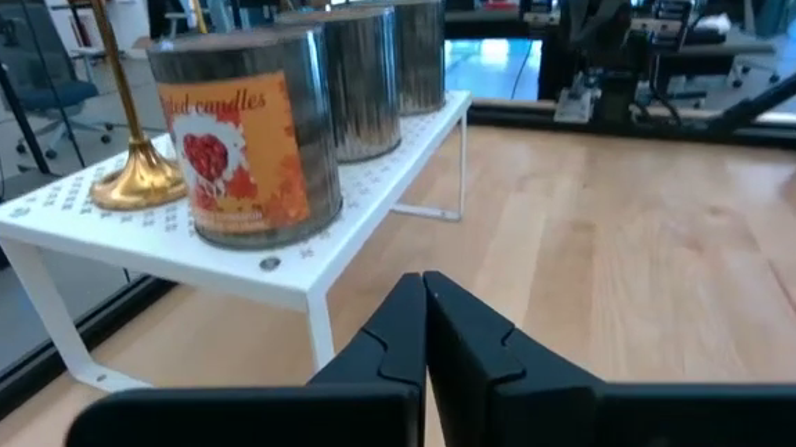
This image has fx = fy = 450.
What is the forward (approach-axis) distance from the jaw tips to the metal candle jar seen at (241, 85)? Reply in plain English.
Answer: Around 7.9 cm to go.
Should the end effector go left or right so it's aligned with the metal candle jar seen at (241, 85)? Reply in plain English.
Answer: Hmm, left.
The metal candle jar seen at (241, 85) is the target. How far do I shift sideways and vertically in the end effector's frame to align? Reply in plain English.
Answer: Move 6.1 cm left and 4.2 cm up.
